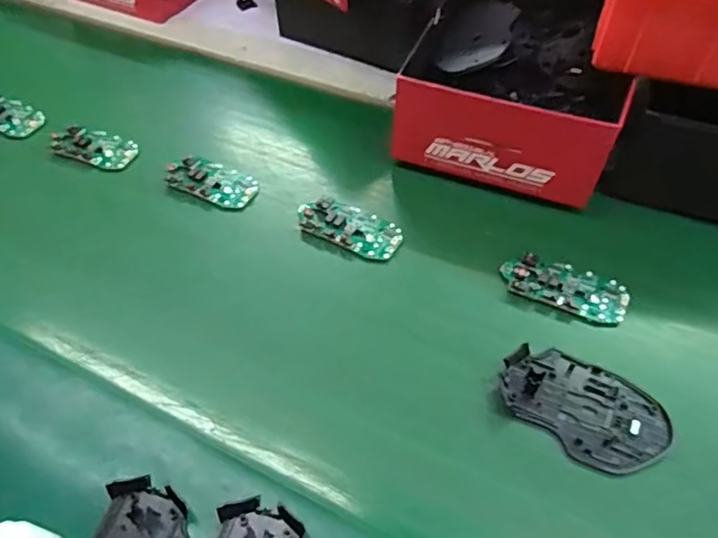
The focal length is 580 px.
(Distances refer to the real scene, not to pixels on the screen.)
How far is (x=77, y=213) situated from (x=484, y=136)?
39.6cm

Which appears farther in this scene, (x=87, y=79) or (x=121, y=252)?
(x=87, y=79)

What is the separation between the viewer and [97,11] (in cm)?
76.9

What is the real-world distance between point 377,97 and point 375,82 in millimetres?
24

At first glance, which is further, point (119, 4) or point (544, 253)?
point (119, 4)

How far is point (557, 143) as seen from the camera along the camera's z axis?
488 millimetres

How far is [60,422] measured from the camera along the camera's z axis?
1.363 ft

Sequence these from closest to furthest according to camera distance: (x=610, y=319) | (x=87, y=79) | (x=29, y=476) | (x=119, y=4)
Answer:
(x=29, y=476)
(x=610, y=319)
(x=87, y=79)
(x=119, y=4)

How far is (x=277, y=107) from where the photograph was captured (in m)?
0.645

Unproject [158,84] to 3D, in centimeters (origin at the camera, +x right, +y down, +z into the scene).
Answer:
(-23.9, -22.0, 68.4)

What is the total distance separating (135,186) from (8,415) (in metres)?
0.252

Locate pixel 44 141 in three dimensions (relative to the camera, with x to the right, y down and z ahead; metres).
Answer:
(-0.339, -0.138, 0.613)

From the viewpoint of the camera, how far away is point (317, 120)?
2.075 feet

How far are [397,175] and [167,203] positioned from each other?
0.748 feet

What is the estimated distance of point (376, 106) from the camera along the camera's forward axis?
0.642 m

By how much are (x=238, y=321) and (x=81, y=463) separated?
167mm

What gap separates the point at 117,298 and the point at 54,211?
0.126 m

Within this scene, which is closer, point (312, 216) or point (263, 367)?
point (263, 367)

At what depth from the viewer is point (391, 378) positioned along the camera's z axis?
46.4 centimetres

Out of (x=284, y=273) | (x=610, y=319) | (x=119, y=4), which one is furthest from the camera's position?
(x=119, y=4)

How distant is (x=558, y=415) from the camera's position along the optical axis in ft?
1.379

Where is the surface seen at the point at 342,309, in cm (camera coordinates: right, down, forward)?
(-1.5, 3.5, 49.8)

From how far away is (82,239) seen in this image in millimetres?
548
